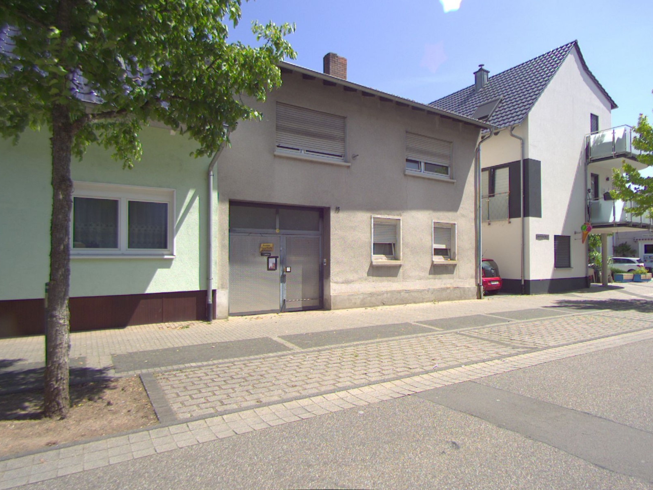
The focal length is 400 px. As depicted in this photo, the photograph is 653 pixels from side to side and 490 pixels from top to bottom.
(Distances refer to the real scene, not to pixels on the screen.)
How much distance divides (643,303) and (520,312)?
5025 mm

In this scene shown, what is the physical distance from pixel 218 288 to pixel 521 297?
34.1 feet

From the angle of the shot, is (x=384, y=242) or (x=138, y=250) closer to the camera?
(x=138, y=250)

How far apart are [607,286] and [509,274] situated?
5.10 meters

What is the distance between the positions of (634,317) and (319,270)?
7968 millimetres

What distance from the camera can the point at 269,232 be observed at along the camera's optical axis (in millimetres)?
10525

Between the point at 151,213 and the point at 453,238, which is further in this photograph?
the point at 453,238

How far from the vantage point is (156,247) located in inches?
347

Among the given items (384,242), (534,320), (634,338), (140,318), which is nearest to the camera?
(634,338)

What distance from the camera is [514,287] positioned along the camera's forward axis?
16.6 meters

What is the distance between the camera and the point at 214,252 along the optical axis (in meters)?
9.37

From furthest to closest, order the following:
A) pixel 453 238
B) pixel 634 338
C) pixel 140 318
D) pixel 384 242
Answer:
1. pixel 453 238
2. pixel 384 242
3. pixel 140 318
4. pixel 634 338

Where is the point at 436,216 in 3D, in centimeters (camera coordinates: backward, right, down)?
(-1343, 368, -92)

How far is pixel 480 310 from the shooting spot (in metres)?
10.7

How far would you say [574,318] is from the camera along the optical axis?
969 cm

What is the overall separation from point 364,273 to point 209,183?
5.03 metres

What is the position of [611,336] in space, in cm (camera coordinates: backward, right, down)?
(-760, 547, 168)

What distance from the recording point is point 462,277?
46.4 ft

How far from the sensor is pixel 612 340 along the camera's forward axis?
23.6 ft

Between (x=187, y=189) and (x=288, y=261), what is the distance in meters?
3.19

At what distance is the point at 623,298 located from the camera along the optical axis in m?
14.0

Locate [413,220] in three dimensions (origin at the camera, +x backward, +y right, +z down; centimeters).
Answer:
(-1285, 278, -75)

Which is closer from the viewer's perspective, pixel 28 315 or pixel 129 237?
pixel 28 315
